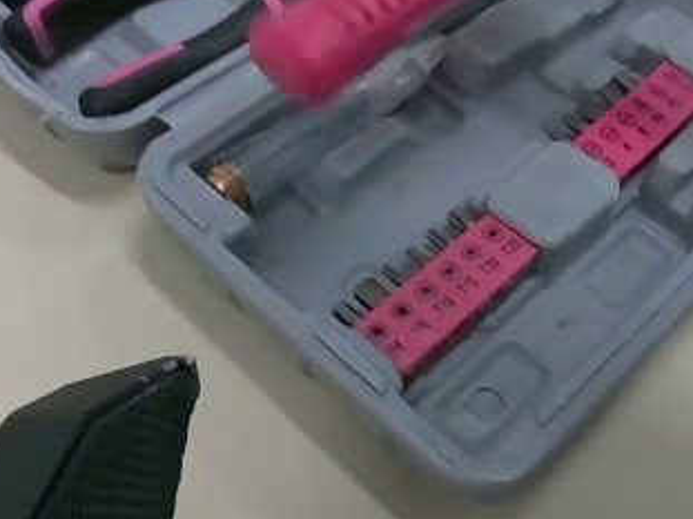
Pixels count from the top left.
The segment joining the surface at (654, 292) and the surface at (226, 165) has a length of 107 millimeters.
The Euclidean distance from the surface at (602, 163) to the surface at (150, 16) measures 138 millimeters.
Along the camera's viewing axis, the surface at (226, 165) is 220 millimeters out.
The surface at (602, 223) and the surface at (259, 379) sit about 91 millimeters from each other.
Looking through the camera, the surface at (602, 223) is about 213 millimeters away.
